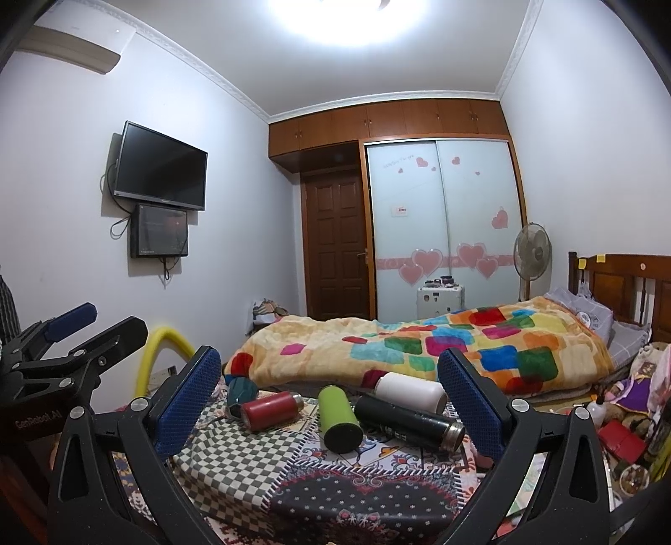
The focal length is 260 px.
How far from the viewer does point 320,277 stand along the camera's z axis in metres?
3.21

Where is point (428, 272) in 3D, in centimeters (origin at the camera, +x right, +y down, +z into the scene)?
(91.5, -4.8, 224.3)

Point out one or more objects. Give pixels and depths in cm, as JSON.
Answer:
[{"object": "colourful blanket", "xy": [420, 348], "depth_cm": 89.6}, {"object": "fan", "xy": [532, 251], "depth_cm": 145.5}, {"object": "yellow foam tube", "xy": [146, 356], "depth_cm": 113.0}, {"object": "dark teal faceted cup", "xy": [241, 395], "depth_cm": 49.4}, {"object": "patterned cloth-covered table", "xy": [235, 457], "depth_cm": 34.5}]

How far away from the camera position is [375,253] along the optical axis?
2.40 m

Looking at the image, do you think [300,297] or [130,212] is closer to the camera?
[130,212]

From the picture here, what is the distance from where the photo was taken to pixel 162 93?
112.9cm

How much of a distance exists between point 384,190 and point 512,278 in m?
1.48

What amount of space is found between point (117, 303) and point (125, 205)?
529mm

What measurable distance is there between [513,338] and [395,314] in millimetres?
1558

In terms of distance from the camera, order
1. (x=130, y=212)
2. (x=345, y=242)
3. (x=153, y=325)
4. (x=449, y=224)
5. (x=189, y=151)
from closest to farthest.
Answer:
(x=130, y=212) → (x=153, y=325) → (x=189, y=151) → (x=449, y=224) → (x=345, y=242)

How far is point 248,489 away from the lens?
10.56 inches

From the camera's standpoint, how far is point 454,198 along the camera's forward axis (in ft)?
6.91

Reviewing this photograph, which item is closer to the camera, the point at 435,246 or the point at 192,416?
the point at 192,416

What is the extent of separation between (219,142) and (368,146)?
55.37 inches

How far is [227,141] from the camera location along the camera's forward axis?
1894 millimetres

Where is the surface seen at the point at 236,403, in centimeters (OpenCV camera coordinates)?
(-18.9, 26.1, 46.8)

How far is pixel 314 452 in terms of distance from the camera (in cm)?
37.1

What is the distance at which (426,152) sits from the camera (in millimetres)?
2150
